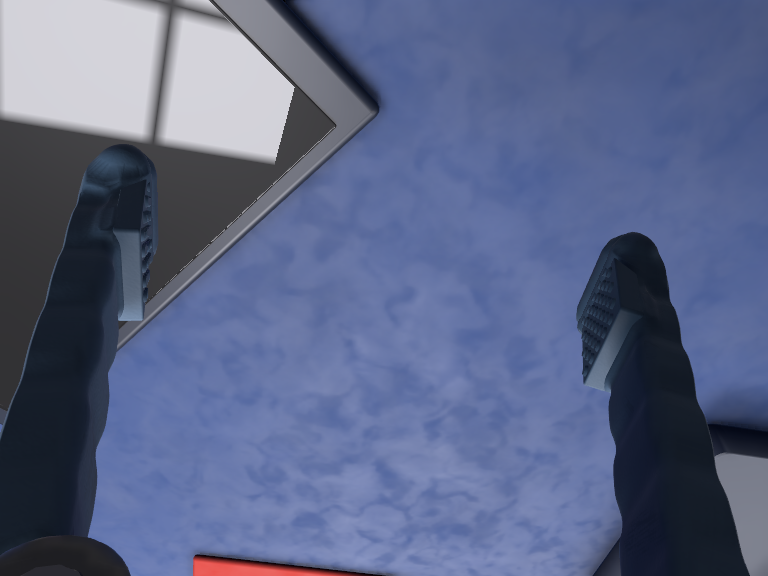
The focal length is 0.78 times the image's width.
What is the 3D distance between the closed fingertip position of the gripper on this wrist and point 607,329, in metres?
0.067

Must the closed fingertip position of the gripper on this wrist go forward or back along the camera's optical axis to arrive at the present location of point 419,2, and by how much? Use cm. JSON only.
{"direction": "forward", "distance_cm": 15.2}

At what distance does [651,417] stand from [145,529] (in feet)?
2.018

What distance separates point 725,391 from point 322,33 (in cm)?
41.7

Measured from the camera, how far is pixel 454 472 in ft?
1.820

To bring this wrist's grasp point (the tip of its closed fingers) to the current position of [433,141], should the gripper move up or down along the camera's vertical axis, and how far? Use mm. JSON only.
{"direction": "up", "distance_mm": 76}

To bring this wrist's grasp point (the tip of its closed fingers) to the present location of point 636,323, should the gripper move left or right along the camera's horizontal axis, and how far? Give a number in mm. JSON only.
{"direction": "right", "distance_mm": 61}

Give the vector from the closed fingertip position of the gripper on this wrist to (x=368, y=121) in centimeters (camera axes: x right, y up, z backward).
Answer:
(-0.8, 8.4, -18.0)

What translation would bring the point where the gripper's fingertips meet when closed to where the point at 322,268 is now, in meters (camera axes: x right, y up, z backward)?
(-0.043, -0.001, -0.252)

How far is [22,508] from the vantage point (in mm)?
75

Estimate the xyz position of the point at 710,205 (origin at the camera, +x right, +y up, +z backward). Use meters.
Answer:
(0.215, 0.054, -0.397)

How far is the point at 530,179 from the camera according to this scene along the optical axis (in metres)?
0.388

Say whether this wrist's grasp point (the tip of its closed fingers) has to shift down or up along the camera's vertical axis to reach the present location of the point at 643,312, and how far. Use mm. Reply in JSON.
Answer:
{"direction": "down", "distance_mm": 20}

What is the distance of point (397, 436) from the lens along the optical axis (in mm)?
528

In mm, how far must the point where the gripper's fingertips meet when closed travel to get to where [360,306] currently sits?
273

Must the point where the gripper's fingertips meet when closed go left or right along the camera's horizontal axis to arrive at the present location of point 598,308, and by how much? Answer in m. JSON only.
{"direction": "right", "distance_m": 0.058}

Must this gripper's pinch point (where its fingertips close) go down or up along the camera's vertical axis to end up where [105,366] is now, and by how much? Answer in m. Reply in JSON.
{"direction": "down", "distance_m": 0.029}

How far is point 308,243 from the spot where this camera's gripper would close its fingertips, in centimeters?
24.6

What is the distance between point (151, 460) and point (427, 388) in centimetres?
26.4

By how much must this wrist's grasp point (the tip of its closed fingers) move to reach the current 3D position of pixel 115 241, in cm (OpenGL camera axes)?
(-5.7, -0.4, 4.5)
